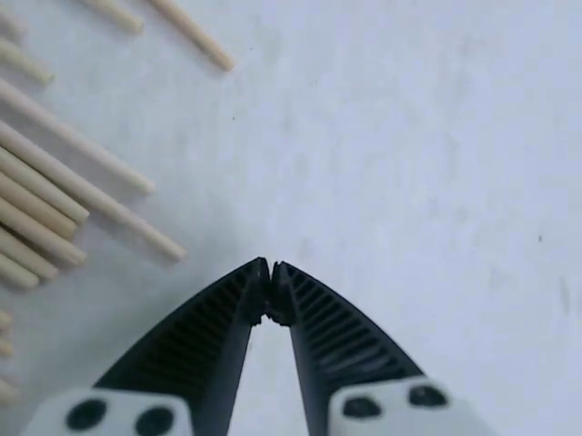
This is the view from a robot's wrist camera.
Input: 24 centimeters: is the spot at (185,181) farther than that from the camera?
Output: no
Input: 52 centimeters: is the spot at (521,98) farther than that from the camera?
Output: no
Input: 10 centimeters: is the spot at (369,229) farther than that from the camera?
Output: yes
